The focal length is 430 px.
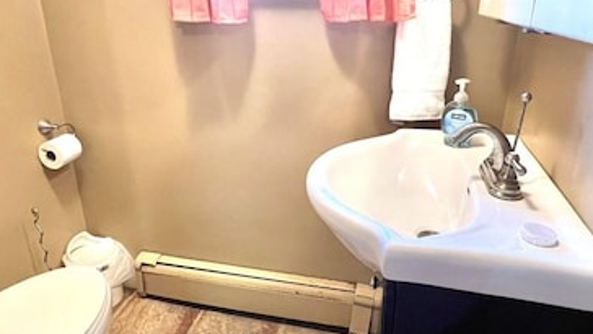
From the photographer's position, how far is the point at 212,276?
1.68 meters

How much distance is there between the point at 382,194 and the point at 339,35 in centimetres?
51

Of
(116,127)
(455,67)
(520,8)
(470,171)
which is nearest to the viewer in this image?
(520,8)

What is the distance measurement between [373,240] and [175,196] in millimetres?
1068

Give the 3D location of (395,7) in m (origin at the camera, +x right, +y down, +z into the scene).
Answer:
(0.27, -0.44, 1.16)

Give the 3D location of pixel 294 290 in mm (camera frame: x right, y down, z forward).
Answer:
(-9, 461, 1612)

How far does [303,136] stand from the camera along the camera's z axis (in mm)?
1445

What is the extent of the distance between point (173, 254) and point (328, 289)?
647 millimetres

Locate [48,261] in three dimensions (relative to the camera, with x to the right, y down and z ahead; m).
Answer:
(-0.94, 0.36, 1.61)

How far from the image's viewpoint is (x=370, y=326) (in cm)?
158

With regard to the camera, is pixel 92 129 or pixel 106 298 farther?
pixel 92 129

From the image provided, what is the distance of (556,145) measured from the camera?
3.12 feet

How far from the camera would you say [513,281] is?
0.70 m

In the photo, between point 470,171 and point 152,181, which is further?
point 152,181

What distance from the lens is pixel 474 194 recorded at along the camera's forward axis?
91 cm

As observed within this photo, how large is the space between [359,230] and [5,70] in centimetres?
124

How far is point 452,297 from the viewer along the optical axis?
74 cm

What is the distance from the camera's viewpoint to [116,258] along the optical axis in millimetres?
1694

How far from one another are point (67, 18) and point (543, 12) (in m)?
1.43

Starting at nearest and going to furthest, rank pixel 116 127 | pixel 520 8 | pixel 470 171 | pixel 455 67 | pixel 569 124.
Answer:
1. pixel 520 8
2. pixel 569 124
3. pixel 470 171
4. pixel 455 67
5. pixel 116 127

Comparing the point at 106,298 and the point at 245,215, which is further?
the point at 245,215

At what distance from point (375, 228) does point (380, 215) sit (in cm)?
37

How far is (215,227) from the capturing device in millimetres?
1647
